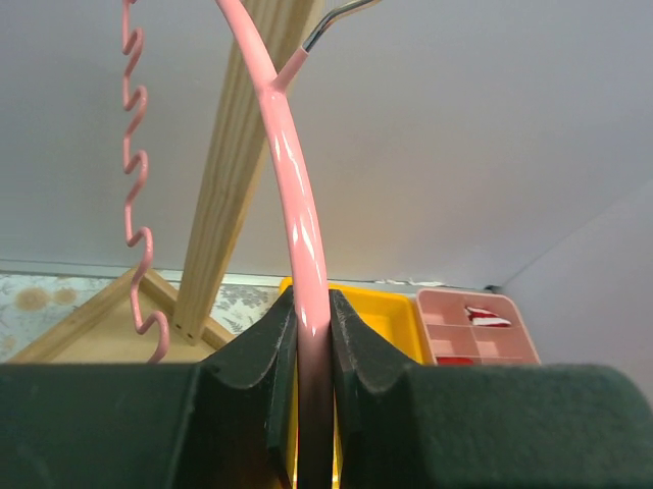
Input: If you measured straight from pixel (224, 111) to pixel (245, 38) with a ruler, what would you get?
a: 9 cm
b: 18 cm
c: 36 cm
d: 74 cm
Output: b
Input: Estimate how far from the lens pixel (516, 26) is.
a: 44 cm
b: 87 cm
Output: a
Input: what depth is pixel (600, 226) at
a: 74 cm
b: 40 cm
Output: a
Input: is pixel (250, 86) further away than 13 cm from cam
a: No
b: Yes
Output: b
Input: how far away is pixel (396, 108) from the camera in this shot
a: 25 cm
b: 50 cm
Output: b
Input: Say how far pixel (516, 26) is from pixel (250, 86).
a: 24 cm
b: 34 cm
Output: b
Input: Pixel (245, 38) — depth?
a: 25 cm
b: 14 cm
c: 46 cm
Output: b
